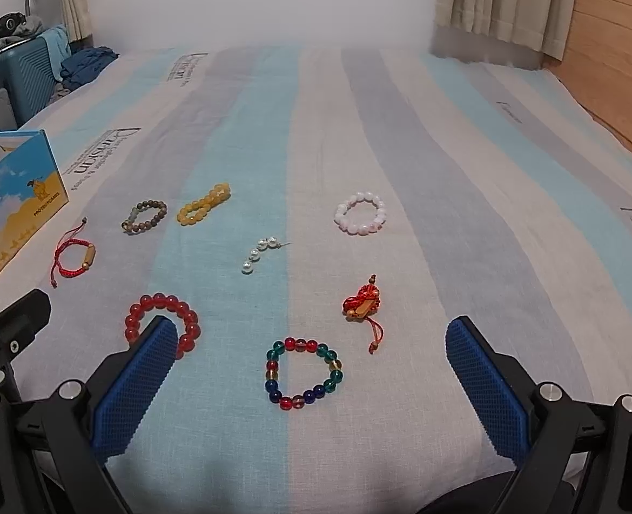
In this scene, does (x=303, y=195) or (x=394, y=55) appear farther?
(x=394, y=55)

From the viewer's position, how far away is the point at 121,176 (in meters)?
0.460

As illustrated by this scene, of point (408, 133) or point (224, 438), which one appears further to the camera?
point (408, 133)

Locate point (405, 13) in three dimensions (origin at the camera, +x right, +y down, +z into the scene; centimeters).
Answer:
(35.7, -94.5, 102.0)

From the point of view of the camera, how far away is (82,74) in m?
0.885

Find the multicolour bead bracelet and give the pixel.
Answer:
(304, 373)

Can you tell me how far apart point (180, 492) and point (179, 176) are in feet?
1.379

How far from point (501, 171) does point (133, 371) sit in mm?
622

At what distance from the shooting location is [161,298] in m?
0.300

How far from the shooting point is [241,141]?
1.836ft

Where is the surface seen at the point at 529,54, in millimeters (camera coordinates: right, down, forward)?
(992, -903, 1084)

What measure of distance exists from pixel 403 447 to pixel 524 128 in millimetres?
872

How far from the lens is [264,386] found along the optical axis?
0.252 meters

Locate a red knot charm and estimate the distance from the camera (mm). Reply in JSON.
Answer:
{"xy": [363, 302], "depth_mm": 303}

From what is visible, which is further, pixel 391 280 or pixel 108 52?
pixel 108 52

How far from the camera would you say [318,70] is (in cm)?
91.2

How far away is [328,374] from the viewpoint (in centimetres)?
26.3

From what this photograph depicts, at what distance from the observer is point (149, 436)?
20.8cm

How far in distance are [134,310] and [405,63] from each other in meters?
1.132
